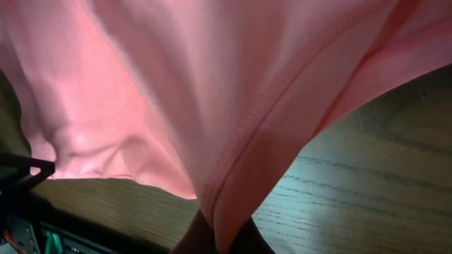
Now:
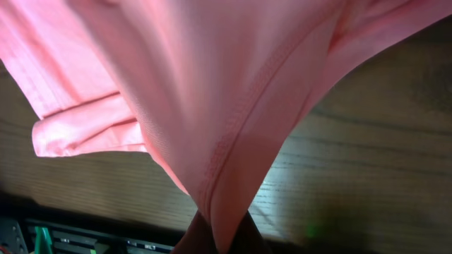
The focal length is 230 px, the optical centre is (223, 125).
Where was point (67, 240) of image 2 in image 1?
[77, 250]
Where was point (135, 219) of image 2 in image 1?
[146, 238]
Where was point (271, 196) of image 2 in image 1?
[312, 239]
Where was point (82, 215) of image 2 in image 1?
[93, 225]
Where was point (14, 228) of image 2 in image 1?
[28, 230]
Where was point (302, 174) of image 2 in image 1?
[359, 218]
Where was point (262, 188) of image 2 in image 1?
[301, 228]
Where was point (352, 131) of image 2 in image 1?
[446, 169]
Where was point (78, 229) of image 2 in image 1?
[87, 241]
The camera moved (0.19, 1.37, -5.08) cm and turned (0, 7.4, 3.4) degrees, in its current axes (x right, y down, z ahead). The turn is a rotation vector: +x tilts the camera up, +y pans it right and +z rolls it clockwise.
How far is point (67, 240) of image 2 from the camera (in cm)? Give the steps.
Same point in image 1: (77, 250)
Lens distortion: small
Corrected for the turn = (77, 250) rotated by (0, -7.4, -3.4) degrees = (40, 272)
Disparity in y = 272 - 240 = 32 px
Pixels from centre = 272 - 125 = 147 px
Depth = (focal length × move down - pixels from centre × move ahead) / disparity = (230 × 1.37 - 147 × (-5.08)) / 32 = (315.1 - (-746.76)) / 32 = 1061.86 / 32 = 33.2 cm
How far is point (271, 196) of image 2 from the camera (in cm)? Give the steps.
Same point in image 1: (312, 239)
Lens distortion: small
Corrected for the turn = (312, 239) rotated by (0, -7.4, -3.4) degrees = (286, 230)
Disparity in y = 230 - 196 = 34 px
Pixels from centre = 230 - 125 = 105 px
Depth = (focal length × move down - pixels from centre × move ahead) / disparity = (230 × 1.37 - 105 × (-5.08)) / 34 = (315.1 - (-533.4)) / 34 = 848.5 / 34 = 25.0 cm
